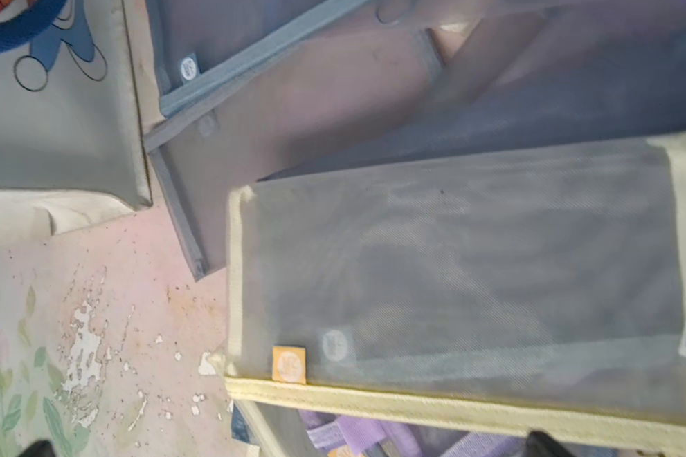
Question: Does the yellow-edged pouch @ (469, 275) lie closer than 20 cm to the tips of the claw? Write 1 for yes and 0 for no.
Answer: 1

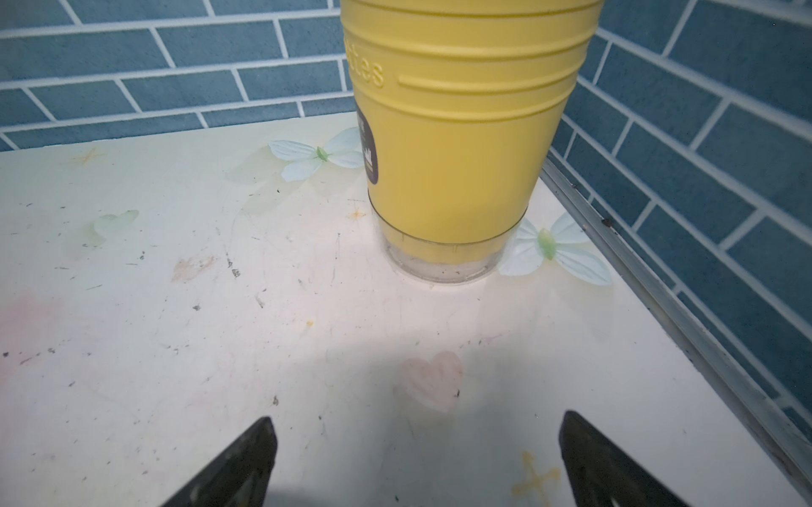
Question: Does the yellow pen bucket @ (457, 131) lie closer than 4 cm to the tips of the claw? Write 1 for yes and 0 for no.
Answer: 0

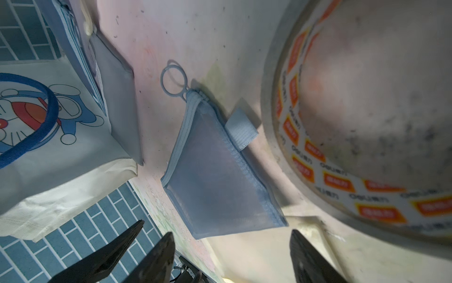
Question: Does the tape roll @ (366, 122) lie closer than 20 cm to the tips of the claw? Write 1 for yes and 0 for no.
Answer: 1

